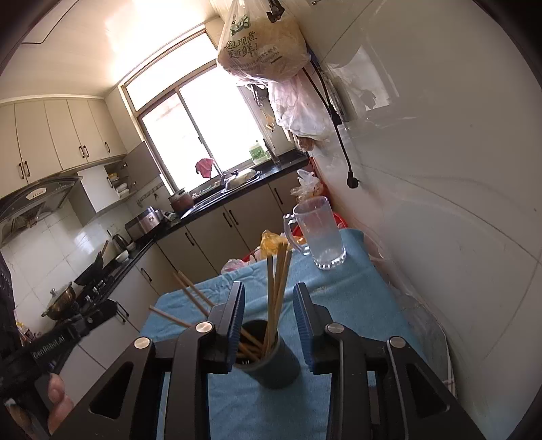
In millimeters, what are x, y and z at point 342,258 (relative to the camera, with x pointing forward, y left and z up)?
(456, -174, -55)

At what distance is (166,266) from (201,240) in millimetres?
425

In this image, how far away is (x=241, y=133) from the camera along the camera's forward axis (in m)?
1.838

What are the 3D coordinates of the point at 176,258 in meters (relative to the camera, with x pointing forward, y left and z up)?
(1.710, 0.800, -0.215)

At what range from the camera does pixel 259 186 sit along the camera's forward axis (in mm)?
1444

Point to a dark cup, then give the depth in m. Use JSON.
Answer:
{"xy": [274, 366], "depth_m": 0.234}

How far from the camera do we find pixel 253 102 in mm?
1638

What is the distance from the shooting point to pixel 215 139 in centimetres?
187.1

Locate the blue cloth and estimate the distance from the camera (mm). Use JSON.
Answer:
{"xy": [339, 305], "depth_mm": 357}

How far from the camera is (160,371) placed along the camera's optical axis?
0.062 metres

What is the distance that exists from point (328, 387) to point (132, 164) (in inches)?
96.46

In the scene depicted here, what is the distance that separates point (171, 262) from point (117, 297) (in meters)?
0.720

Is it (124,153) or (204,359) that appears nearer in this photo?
(204,359)

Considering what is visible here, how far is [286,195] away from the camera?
1.464 metres

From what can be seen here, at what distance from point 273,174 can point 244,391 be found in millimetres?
1323

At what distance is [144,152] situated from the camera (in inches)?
71.21

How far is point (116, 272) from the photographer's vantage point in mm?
1187

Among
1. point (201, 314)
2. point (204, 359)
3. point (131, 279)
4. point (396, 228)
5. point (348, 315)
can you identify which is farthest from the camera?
point (131, 279)

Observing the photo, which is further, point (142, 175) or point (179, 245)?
point (142, 175)
